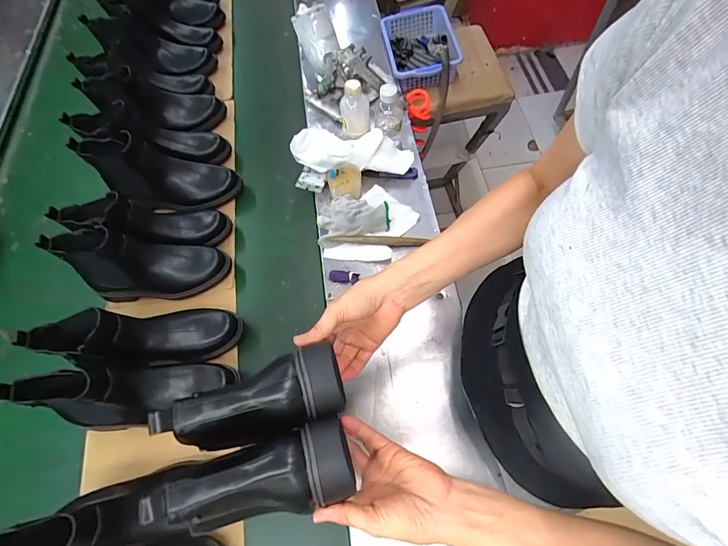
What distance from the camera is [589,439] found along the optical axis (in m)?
0.241

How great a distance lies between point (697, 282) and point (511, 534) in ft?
0.820

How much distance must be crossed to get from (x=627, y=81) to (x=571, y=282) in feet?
0.415

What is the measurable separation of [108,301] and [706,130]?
0.876 meters

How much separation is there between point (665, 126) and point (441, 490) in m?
0.316

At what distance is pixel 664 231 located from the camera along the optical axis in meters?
0.202

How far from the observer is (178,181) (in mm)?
781

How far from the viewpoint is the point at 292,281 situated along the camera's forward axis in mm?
730

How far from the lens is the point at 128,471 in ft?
1.977

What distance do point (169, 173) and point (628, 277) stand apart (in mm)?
802

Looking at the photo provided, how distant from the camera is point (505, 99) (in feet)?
3.201

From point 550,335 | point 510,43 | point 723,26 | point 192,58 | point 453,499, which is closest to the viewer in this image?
point 723,26

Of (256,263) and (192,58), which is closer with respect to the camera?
(256,263)

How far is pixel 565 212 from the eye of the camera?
0.261 metres

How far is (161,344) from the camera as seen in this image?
24.06 inches

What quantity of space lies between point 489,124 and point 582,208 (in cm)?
98.0

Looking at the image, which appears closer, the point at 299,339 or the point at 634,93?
the point at 634,93

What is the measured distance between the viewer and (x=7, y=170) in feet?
3.034

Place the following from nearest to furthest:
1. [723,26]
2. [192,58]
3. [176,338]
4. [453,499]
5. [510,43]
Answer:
1. [723,26]
2. [453,499]
3. [176,338]
4. [192,58]
5. [510,43]

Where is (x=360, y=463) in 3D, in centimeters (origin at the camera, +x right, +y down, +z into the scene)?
(-0.3, 20.0, 39.8)

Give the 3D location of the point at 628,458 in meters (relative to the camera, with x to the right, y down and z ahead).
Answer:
(0.151, 0.106, 0.215)

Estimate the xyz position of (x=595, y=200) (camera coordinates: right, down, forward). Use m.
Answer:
(0.149, -0.047, 0.243)
